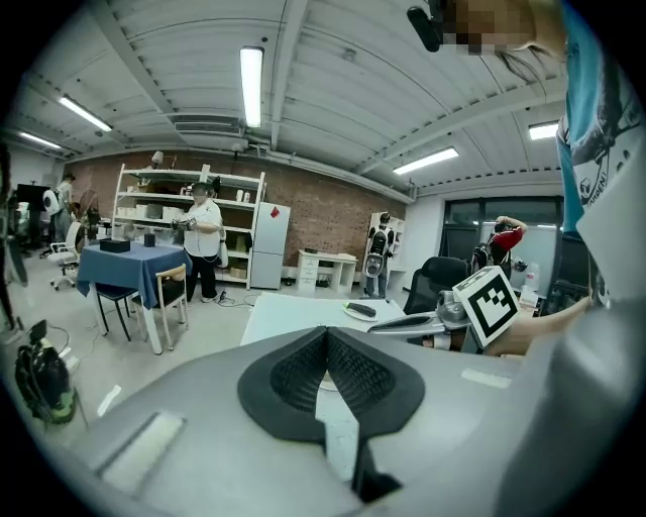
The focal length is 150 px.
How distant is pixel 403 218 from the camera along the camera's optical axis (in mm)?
4111

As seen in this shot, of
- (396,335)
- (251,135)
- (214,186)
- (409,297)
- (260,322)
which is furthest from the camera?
(251,135)

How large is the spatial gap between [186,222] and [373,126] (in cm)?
275.4

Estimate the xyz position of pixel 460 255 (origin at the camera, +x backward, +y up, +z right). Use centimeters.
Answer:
(-285.8, -6.1, 313.0)

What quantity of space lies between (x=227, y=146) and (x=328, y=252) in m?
3.054

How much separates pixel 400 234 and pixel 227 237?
413.4 cm

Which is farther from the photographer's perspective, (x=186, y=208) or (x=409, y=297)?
(x=186, y=208)

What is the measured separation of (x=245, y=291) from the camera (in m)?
2.339

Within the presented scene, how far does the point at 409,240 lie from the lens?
3909 millimetres

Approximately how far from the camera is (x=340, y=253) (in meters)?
3.561

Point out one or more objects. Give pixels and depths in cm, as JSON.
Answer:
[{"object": "dark eggplant", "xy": [360, 310], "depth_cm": 66.9}]

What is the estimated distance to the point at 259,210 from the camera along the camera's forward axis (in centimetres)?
232.3

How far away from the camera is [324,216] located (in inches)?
130.99

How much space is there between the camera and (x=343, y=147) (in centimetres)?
257.1

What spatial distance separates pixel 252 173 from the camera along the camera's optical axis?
268.2 cm

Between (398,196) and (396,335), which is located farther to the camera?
(398,196)

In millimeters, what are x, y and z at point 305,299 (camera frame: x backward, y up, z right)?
(-745, -232, -104)

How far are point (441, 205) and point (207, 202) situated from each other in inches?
180.50
